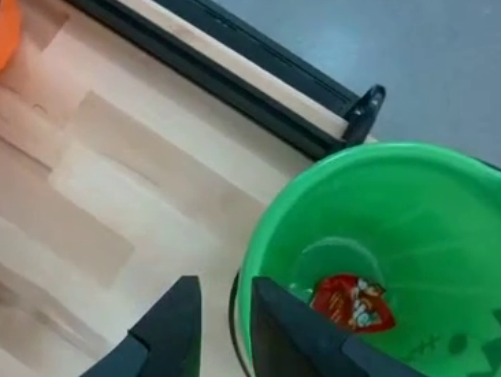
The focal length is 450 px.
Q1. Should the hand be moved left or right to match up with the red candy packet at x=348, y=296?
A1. right

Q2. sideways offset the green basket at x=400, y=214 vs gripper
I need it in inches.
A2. 5.2 inches to the right

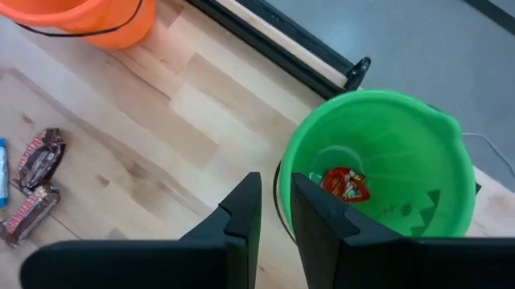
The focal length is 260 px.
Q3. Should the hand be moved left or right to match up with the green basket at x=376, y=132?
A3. right

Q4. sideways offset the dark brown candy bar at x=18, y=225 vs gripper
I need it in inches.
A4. 12.8 inches to the left

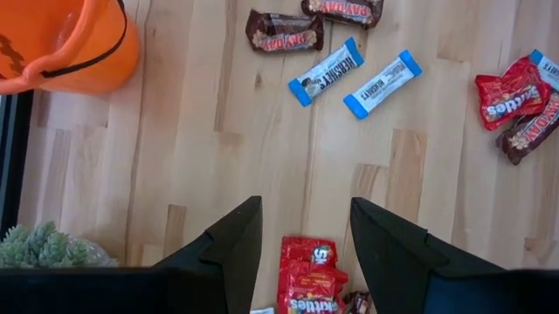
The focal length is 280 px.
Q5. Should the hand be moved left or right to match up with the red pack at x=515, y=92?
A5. right

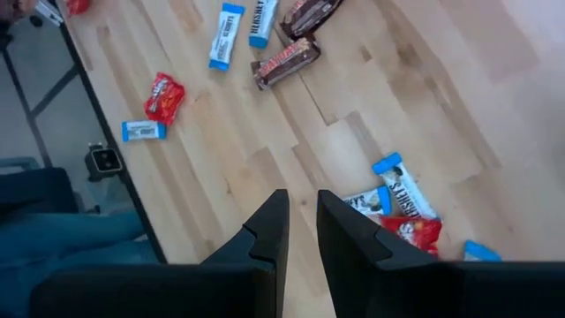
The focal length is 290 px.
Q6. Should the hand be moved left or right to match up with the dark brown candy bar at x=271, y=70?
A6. left

